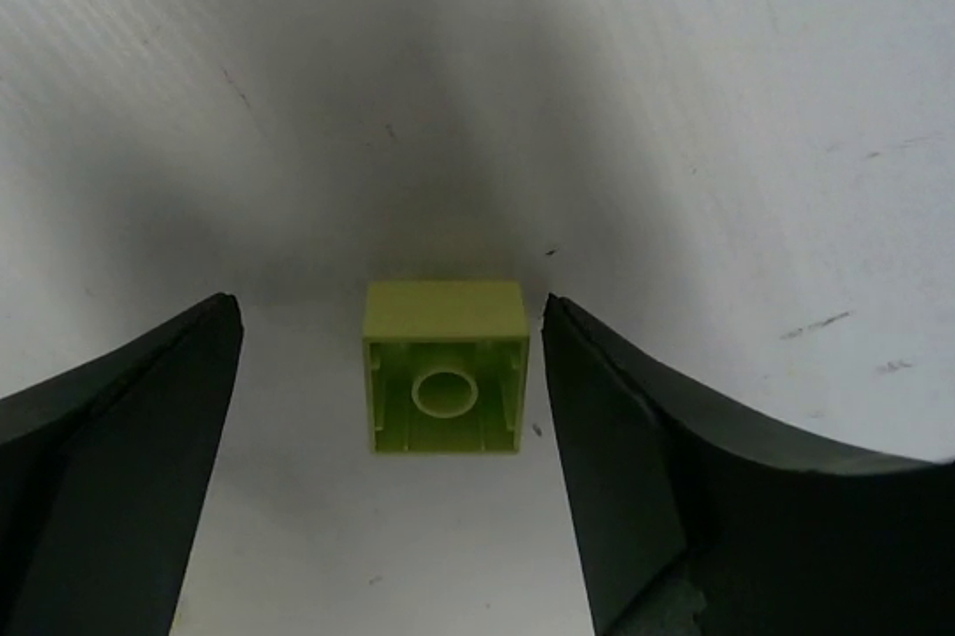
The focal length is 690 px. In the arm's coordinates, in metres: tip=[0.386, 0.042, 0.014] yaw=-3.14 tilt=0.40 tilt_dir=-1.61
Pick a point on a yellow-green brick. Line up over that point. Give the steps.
Yellow-green brick: at (444, 366)
Where the gripper would land: (389, 308)
Error right in the image ≈ 0.011 m
Error up in the image ≈ 0.000 m
Image right, in the arm's axes = (cos(yaw), sin(yaw)) = (cos(-3.14), sin(-3.14)) = (-1.000, -0.002)
Image up, in the arm's axes = (-sin(yaw), cos(yaw)) = (0.002, -1.000)
Move = error right * image right + error up * image up = 0.011 * (-1.000, -0.002) + 0.000 * (0.002, -1.000) = (-0.011, 0.000) m
New position = tip + move = (0.386, 0.042) + (-0.011, 0.000) = (0.375, 0.042) m
Distance to move = sqrt((-0.011)^2 + 0.000^2) = 0.011 m
Lined up before moving (within 0.02 m)? 0.011 < 0.02, so yes
